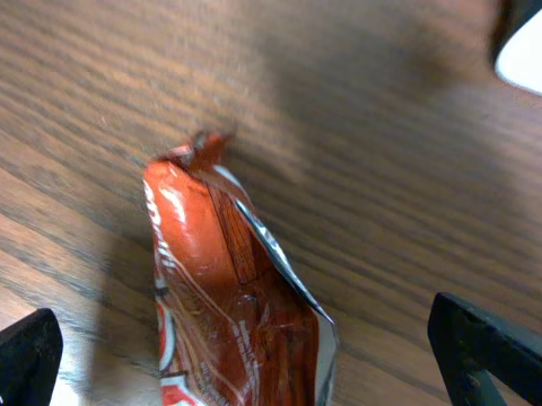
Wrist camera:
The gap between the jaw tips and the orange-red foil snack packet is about 0.2 in.
